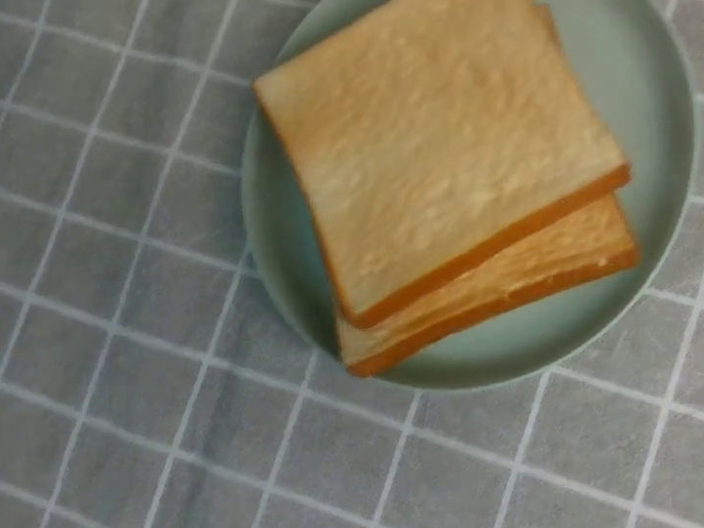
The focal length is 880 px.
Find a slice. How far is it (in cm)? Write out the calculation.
Position in the image: (450, 146)
Endpoints: (307, 201), (563, 57)
Apparent span = sqrt((563 - 307)**2 + (201 - 57)**2) = 294 px
Physical span ~ 11.1 cm
Distance = focal length * physical span / apparent span = 880 * 11.1 / 294 = 33.2 cm
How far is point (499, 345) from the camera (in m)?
0.35
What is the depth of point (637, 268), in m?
0.34
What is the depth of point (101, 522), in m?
0.38
